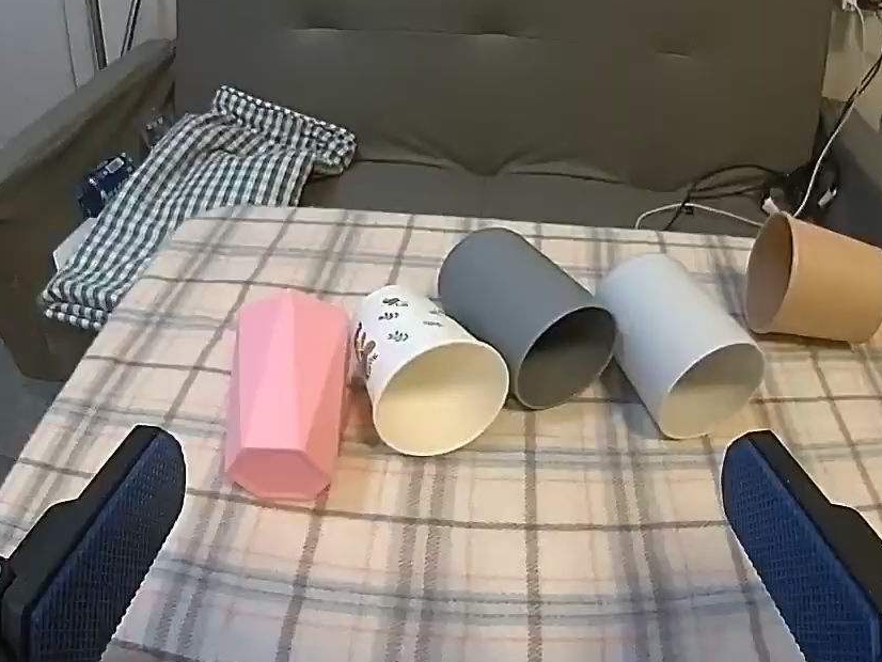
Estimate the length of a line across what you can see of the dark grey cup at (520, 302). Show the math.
Actual span ≈ 11.6 cm
Edges: (469, 235), (585, 387)
Apparent span = √((585 − 469)² + (387 − 235)²) = 191 px
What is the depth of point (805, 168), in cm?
102.7
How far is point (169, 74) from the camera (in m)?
1.118
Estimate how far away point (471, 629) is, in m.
0.249
